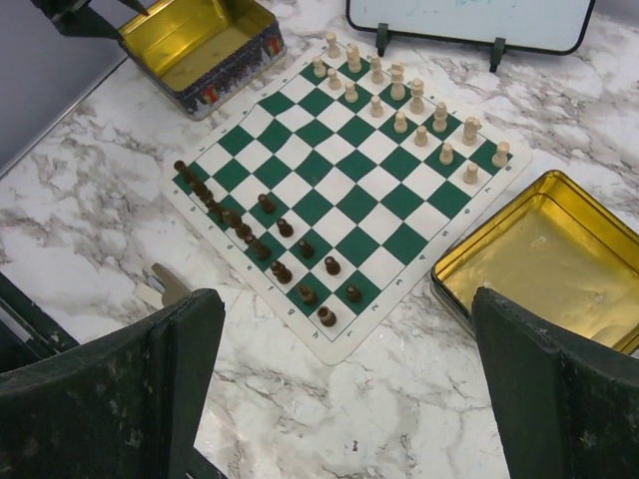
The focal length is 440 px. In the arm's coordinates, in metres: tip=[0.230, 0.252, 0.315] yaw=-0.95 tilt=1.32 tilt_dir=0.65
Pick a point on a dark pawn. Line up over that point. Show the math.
Dark pawn: at (286, 230)
Going straight down, the gripper lands at: (391, 394)
Gap right in the image ≈ -0.112 m
Gap up in the image ≈ 0.177 m
Image right, in the arm's axes = (cos(yaw), sin(yaw)) = (cos(-0.95), sin(-0.95)) = (0.582, -0.813)
Image up, in the arm's axes = (-sin(yaw), cos(yaw)) = (0.813, 0.582)
Move = gap right * image right + gap up * image up = -0.112 * (0.582, -0.813) + 0.177 * (0.813, 0.582) = (0.079, 0.194) m
New position = tip + move = (0.230, 0.252) + (0.079, 0.194) = (0.309, 0.446) m
Distance to move = sqrt(0.079^2 + 0.194^2) = 0.209 m
Lined up to begin with (within 0.02 m)? 0.209 >= 0.02, so no
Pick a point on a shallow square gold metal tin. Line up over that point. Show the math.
Shallow square gold metal tin: at (553, 253)
Going straight down, the gripper lands at: (391, 394)
Gap right in the image ≈ 0.175 m
Gap up in the image ≈ 0.134 m
Image right, in the arm's axes = (cos(yaw), sin(yaw)) = (cos(-0.95), sin(-0.95)) = (0.582, -0.813)
Image up, in the arm's axes = (-sin(yaw), cos(yaw)) = (0.813, 0.582)
Move = gap right * image right + gap up * image up = 0.175 * (0.582, -0.813) + 0.134 * (0.813, 0.582) = (0.211, -0.064) m
New position = tip + move = (0.230, 0.252) + (0.211, -0.064) = (0.441, 0.188) m
Distance to move = sqrt(0.211^2 + (-0.064)^2) = 0.220 m
Lined up to begin with (within 0.02 m)? 0.220 >= 0.02, so no
